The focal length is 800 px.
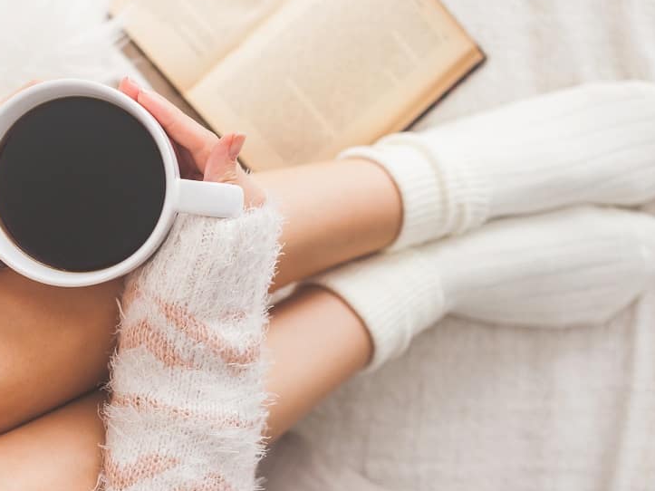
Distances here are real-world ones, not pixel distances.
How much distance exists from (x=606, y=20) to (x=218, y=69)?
0.45 meters

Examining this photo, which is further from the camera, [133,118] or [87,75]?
[87,75]

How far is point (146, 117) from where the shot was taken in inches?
20.6

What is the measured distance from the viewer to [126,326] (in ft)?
2.06

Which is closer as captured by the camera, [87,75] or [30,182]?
[30,182]

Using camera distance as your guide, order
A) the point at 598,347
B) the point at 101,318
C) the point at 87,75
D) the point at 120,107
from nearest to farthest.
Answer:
the point at 120,107, the point at 101,318, the point at 87,75, the point at 598,347

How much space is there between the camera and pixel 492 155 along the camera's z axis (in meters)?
0.89

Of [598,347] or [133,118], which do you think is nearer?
[133,118]

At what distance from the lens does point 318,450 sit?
87 cm

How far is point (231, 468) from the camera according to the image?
2.11 ft

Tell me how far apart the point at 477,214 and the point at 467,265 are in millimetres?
57

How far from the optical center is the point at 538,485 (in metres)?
0.92

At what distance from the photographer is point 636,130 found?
36.8 inches

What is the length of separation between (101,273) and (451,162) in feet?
1.48

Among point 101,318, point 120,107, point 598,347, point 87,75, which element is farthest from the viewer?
point 598,347

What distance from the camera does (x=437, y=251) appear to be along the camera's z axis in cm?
89

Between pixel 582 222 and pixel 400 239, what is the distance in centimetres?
22

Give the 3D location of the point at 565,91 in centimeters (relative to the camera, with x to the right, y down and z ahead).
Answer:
(27, -18, 95)

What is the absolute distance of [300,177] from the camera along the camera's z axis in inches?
31.1

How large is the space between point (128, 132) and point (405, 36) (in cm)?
48

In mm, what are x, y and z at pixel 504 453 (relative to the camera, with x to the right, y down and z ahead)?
(200, 237, 922)

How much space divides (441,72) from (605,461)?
1.58 feet

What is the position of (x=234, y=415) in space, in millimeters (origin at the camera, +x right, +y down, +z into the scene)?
(-74, 135, 628)
